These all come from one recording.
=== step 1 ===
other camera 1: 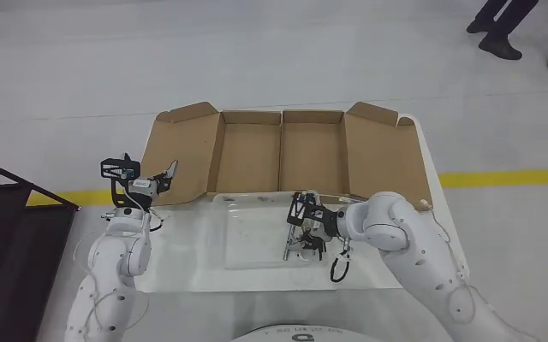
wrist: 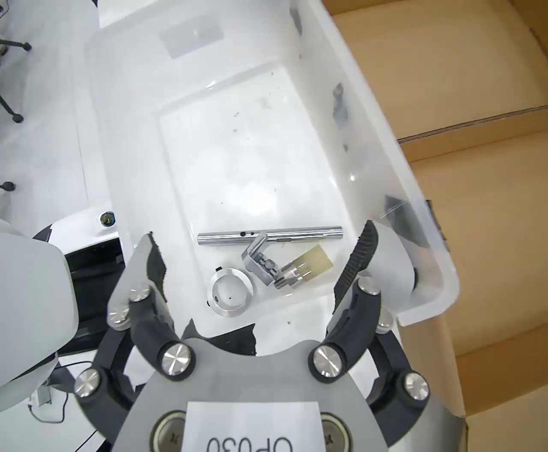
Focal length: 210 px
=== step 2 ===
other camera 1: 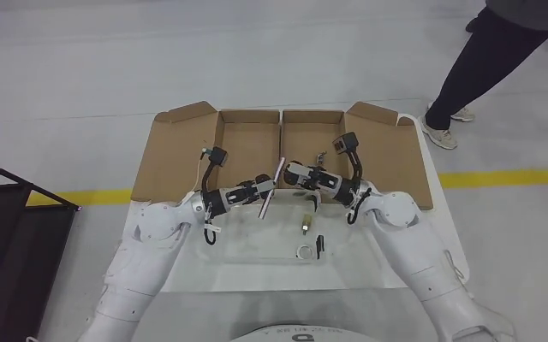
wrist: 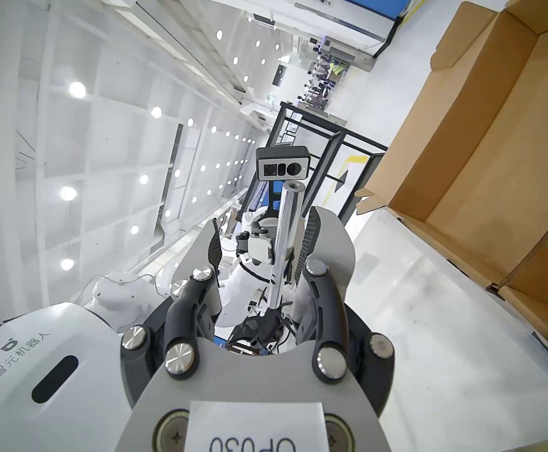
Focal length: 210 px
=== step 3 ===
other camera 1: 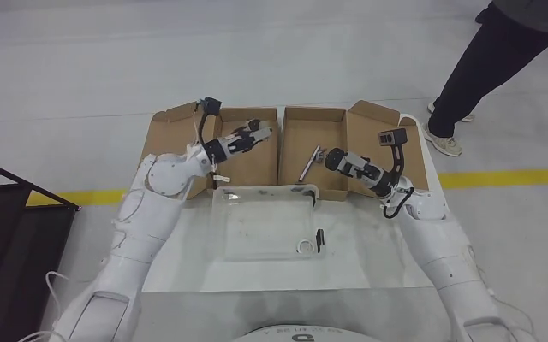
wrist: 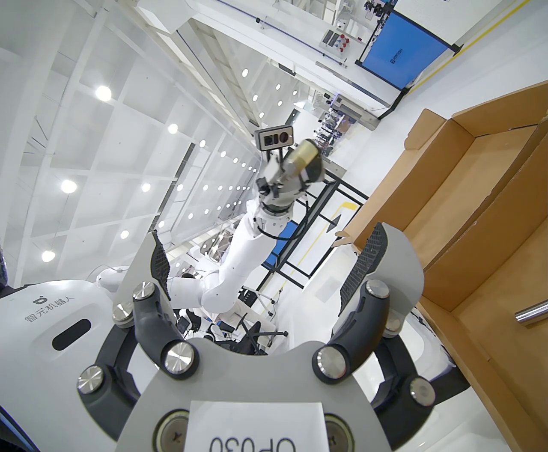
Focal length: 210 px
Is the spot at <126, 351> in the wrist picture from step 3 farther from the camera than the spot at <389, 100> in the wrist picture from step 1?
nope

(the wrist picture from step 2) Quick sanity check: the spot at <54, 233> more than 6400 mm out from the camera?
nope

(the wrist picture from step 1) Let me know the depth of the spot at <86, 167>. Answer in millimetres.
about 1017 mm

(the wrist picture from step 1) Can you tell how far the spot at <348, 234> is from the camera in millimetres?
about 229 mm

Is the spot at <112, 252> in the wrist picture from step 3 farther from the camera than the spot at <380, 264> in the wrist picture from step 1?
yep

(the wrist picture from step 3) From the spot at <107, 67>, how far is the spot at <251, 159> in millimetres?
about 3710 mm

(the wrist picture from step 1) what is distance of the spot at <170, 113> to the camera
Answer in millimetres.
about 267 mm

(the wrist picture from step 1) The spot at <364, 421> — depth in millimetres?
about 46 mm

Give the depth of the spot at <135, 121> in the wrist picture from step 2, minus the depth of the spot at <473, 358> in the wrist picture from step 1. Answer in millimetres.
3006 mm

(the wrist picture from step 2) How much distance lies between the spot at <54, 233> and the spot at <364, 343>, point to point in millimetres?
about 4077 mm

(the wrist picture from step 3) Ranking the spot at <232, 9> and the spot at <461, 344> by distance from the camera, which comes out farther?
the spot at <232, 9>

